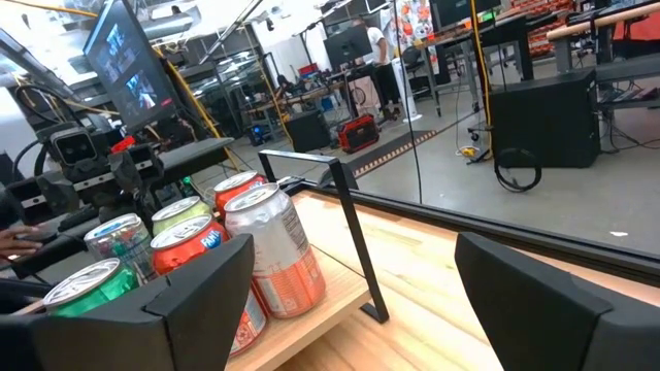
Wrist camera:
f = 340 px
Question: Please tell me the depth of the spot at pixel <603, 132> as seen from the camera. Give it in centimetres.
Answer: 218.9 cm

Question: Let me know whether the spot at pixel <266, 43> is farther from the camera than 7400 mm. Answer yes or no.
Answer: No

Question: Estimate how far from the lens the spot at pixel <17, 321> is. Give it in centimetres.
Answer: 3.5 cm

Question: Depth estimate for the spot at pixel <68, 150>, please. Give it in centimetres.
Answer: 50.8 cm

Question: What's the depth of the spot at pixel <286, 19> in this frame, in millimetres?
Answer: 4896 mm

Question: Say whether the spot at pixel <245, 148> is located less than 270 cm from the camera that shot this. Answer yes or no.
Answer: No

